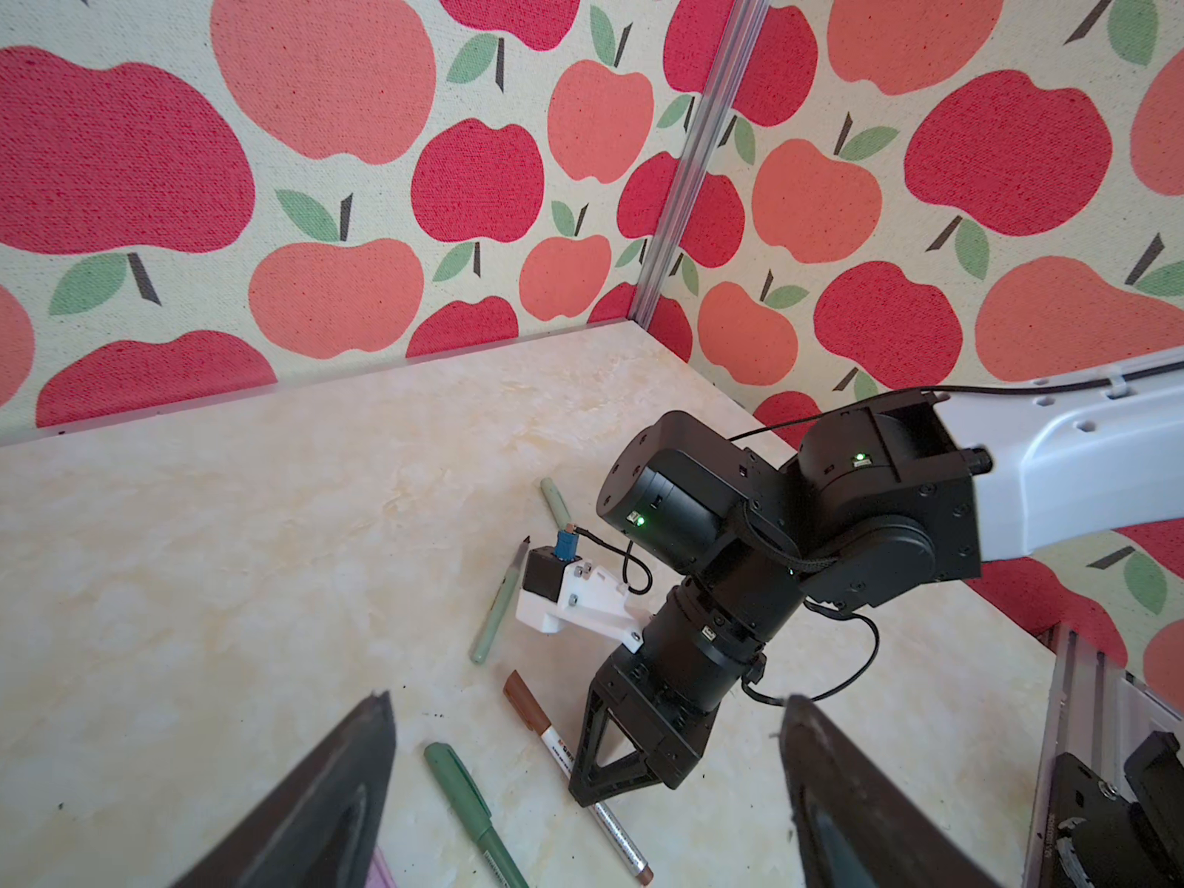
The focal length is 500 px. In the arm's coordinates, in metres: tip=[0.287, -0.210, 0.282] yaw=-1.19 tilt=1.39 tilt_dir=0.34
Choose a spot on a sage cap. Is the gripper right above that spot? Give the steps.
Sage cap: pixel (556, 504)
Where the gripper would land: below the picture
Offset right in the picture ≈ 0.040 m
Offset up in the picture ≈ 0.317 m
Picture right, in the arm's axes = (cos(yaw), sin(yaw)) = (cos(-1.19), sin(-1.19)) = (0.372, -0.928)
Picture up, in the arm's axes = (-sin(yaw), cos(yaw)) = (0.928, 0.372)
Move = offset right × picture right + offset up × picture up = 0.040 × (0.372, -0.928) + 0.317 × (0.928, 0.372) = (0.309, 0.081) m
New position = tip + move = (0.287, -0.210) + (0.309, 0.081) = (0.596, -0.129) m
Distance to move = √(0.309² + 0.081²) = 0.319 m
Lined up (within 0.02 m)? 0.319 ≥ 0.02, so no
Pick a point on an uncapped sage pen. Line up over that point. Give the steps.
Uncapped sage pen: pixel (497, 607)
Where the gripper would land: below the picture
Offset right in the picture ≈ -0.004 m
Offset up in the picture ≈ 0.199 m
Picture right, in the arm's axes = (cos(yaw), sin(yaw)) = (cos(-1.19), sin(-1.19)) = (0.372, -0.928)
Picture up, in the arm's axes = (-sin(yaw), cos(yaw)) = (0.928, 0.372)
Move = offset right × picture right + offset up × picture up = -0.004 × (0.372, -0.928) + 0.199 × (0.928, 0.372) = (0.183, 0.078) m
New position = tip + move = (0.287, -0.210) + (0.183, 0.078) = (0.470, -0.132) m
Distance to move = √(0.183² + 0.078²) = 0.199 m
Lined up before the move (within 0.02 m)? 0.199 ≥ 0.02, so no
